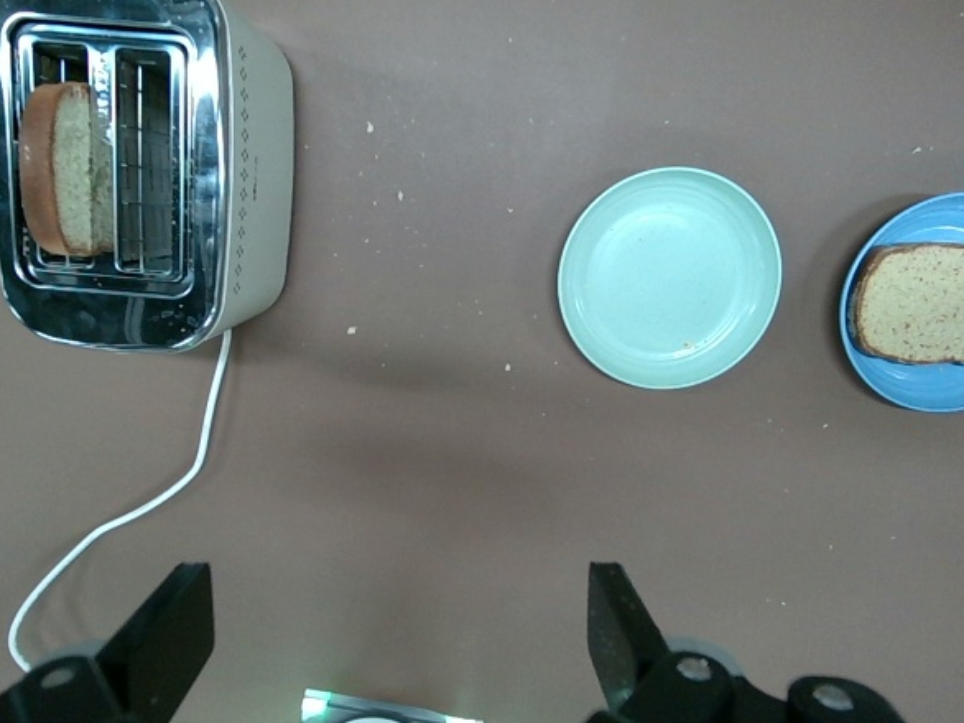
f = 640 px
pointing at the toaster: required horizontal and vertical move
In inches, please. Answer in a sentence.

Shift 5.7 in left and 7.6 in up.

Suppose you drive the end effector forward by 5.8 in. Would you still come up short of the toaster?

yes

